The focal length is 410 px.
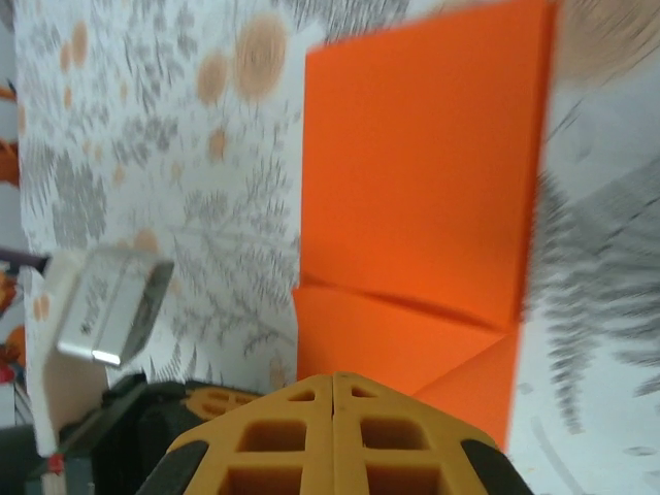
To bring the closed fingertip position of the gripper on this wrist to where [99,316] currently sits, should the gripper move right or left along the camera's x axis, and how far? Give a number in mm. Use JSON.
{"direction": "left", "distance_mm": 83}

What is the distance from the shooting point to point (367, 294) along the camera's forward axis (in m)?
0.167

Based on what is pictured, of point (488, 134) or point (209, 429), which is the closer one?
point (209, 429)

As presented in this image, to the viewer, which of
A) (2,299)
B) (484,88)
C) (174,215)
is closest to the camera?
(484,88)

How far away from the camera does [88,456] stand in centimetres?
12.5

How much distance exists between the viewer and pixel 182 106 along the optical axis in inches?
10.01

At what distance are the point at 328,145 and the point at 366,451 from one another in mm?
138

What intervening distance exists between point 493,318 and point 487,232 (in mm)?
28

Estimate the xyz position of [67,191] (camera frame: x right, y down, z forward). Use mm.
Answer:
(-266, -56, 406)

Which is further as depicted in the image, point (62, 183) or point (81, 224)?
point (62, 183)

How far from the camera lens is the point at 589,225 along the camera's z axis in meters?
0.115

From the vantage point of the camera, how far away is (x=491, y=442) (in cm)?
6.4

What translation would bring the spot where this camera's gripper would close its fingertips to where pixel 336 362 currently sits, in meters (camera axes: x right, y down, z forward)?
(0.002, 0.017, 0.086)

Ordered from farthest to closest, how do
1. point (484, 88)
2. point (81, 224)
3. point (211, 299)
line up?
point (81, 224), point (211, 299), point (484, 88)

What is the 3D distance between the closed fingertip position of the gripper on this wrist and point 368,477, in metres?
0.037

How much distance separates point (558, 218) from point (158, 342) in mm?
271

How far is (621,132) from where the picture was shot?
10.9 centimetres

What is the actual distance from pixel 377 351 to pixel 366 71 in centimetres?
11.2

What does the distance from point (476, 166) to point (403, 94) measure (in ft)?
0.132

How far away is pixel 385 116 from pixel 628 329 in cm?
10.6

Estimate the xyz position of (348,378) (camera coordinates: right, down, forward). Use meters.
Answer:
(0.004, 0.028, 0.087)

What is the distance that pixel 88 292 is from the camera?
0.480 ft

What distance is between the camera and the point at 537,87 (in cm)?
12.1

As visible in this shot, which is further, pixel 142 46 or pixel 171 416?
pixel 142 46

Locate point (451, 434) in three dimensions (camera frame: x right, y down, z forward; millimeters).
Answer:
(19, 30, 65)

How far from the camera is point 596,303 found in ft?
0.376

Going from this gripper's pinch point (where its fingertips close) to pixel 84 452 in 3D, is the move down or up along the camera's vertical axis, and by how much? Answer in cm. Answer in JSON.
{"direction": "down", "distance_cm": 3.0}
